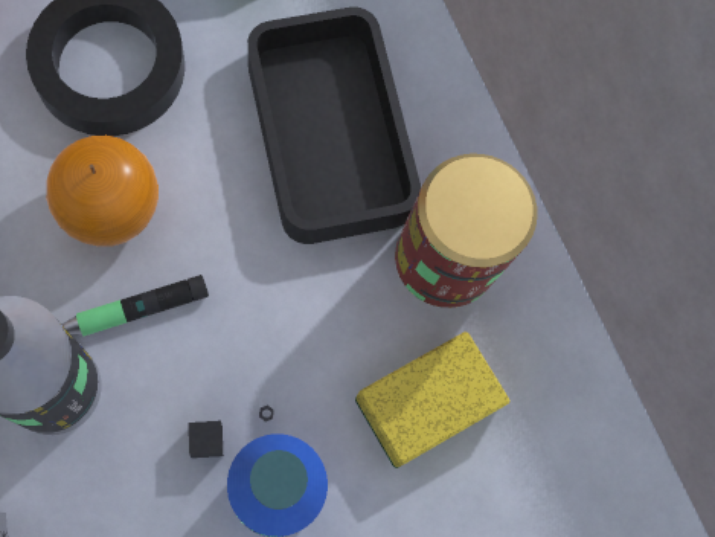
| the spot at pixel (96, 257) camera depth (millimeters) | 661 |
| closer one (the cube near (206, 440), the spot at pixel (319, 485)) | spot at pixel (319, 485) |
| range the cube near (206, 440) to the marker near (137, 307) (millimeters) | 104 |
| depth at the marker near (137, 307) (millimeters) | 637 |
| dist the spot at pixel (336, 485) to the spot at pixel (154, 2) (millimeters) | 376 |
